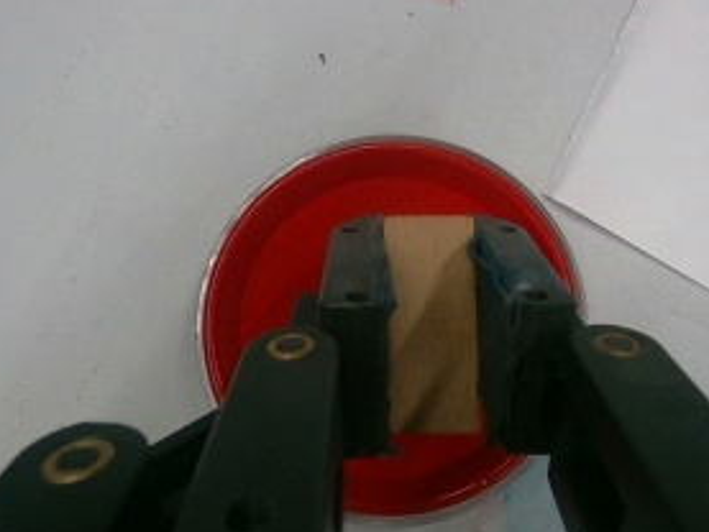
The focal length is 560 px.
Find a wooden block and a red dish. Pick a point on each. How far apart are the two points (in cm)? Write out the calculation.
Wooden block: pixel (433, 328), depth ~ 9.8 cm
Red dish: pixel (277, 280), depth ~ 11.6 cm
Gap across the image ~ 3.3 cm
Depth gap = 11.6 - 9.8 = 1.8 cm
Straight-line distance = sqrt(gap across the image**2 + depth gap**2) = sqrt(3.3**2 + 1.8**2) = 3.8 cm
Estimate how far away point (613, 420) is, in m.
0.06
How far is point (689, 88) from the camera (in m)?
0.13
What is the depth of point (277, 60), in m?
0.14
